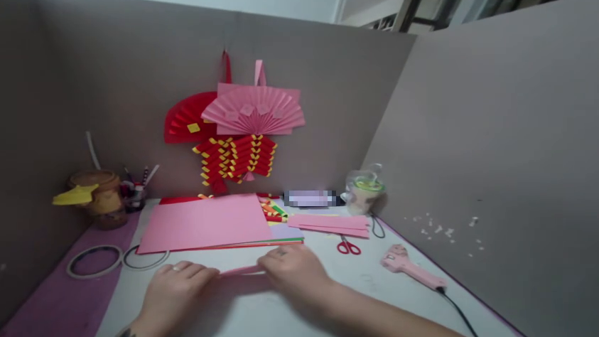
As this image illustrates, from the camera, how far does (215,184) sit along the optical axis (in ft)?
2.010

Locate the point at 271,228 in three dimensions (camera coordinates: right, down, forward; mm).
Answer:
(-74, 204, 557)

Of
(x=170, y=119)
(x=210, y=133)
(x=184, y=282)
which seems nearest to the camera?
(x=184, y=282)

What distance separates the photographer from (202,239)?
471 millimetres

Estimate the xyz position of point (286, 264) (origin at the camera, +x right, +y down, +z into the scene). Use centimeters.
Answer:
(-2.0, 17.9, 30.5)

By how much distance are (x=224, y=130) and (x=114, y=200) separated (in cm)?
33.3

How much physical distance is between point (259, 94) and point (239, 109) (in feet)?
0.217

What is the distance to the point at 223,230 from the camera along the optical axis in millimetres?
508

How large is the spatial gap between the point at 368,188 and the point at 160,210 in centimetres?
58.5

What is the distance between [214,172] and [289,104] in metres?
0.306

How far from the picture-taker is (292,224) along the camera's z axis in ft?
1.941

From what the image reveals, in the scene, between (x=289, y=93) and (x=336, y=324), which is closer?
(x=336, y=324)

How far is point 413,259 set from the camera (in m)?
0.546

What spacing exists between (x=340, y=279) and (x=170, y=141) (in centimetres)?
53.6

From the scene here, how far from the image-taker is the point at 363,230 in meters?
0.631

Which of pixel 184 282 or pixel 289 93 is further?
pixel 289 93

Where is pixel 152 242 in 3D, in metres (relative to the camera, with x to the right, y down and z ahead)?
(-0.324, 0.217, 0.431)

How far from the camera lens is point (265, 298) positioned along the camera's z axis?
0.362 metres

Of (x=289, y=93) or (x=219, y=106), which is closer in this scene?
(x=219, y=106)

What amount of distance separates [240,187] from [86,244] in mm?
435

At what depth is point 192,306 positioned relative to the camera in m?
0.266

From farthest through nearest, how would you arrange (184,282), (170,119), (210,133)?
1. (210,133)
2. (170,119)
3. (184,282)

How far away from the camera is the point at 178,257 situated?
421 mm
